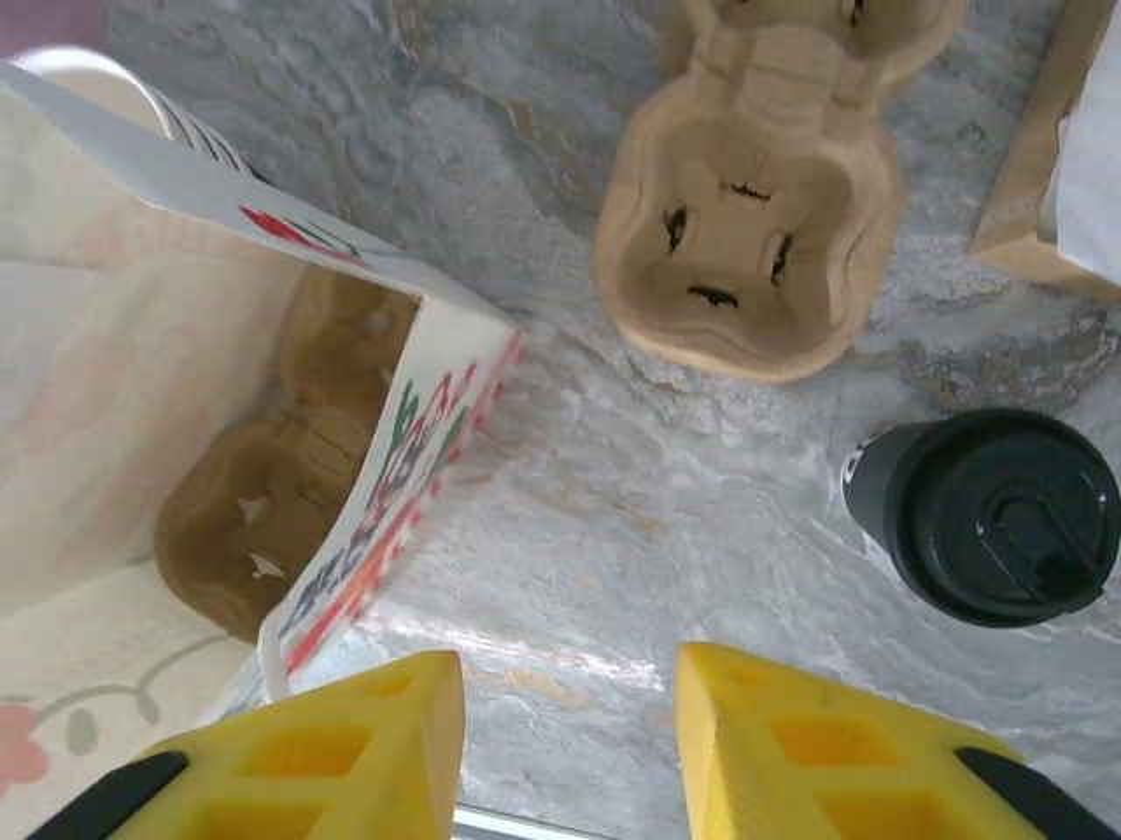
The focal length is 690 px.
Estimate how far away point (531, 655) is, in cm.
40.4
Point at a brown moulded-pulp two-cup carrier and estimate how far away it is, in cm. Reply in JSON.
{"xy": [757, 196], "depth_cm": 28.7}
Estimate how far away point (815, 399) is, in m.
0.382
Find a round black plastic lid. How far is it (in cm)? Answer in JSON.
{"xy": [1013, 506], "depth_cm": 25.8}
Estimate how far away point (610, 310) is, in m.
0.258
